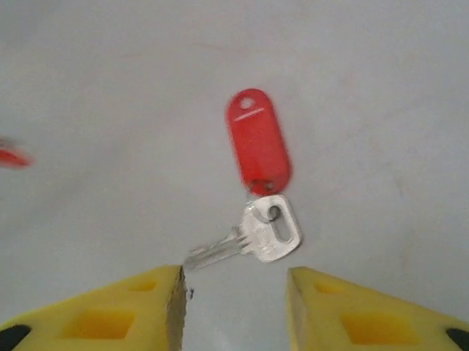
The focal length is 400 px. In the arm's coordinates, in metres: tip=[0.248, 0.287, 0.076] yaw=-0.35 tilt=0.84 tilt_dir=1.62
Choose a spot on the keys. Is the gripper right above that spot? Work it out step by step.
Keys: pixel (264, 237)
Spot straight below the gripper: (301, 276)
Offset right in the picture ≈ -0.014 m
Offset up in the picture ≈ 0.015 m
Picture right, in the arm's axes = (cos(yaw), sin(yaw)) = (cos(-0.35), sin(-0.35)) = (0.939, -0.343)
Picture up, in the arm's axes = (-sin(yaw), cos(yaw)) = (0.343, 0.939)
Move = offset right · picture right + offset up · picture up = -0.014 · (0.939, -0.343) + 0.015 · (0.343, 0.939) = (-0.008, 0.019) m
Goal = tip + move = (0.248, 0.287) + (-0.008, 0.019) = (0.240, 0.306) m
Distance to move = √((-0.008)² + 0.019²) = 0.021 m
Lined up (within 0.02 m)? 0.021 ≥ 0.02, so no
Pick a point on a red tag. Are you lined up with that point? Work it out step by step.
Red tag: pixel (257, 143)
Spot straight below the gripper: (301, 276)
Offset right in the picture ≈ -0.016 m
Offset up in the picture ≈ 0.054 m
Picture right, in the arm's axes = (cos(yaw), sin(yaw)) = (cos(-0.35), sin(-0.35)) = (0.939, -0.343)
Picture up, in the arm's axes = (-sin(yaw), cos(yaw)) = (0.343, 0.939)
Move = offset right · picture right + offset up · picture up = -0.016 · (0.939, -0.343) + 0.054 · (0.343, 0.939) = (0.003, 0.056) m
Goal = tip + move = (0.248, 0.287) + (0.003, 0.056) = (0.251, 0.343) m
Distance to move = √(0.003² + 0.056²) = 0.056 m
Lined up (within 0.02 m)? 0.056 ≥ 0.02, so no
